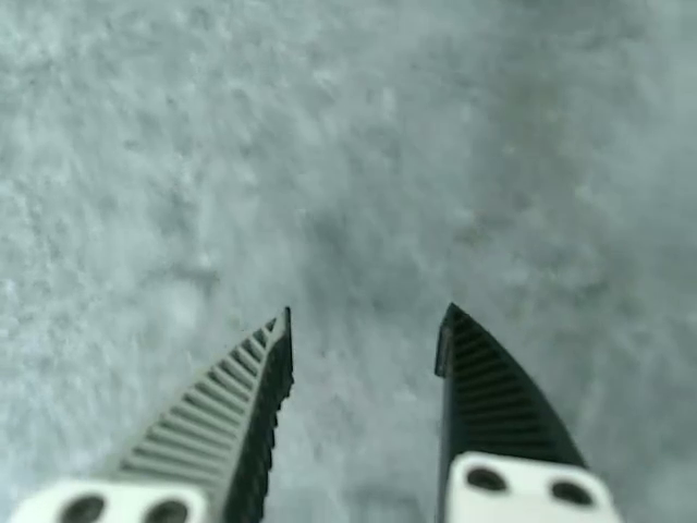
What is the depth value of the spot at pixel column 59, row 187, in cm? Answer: 12.4
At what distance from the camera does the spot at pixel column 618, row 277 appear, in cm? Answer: 13.0
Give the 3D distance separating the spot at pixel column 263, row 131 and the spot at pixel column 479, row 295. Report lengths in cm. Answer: 7.0
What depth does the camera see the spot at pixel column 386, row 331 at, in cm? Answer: 13.4
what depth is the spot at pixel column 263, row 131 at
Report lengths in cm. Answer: 12.1
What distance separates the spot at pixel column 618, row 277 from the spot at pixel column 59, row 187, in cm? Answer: 14.6
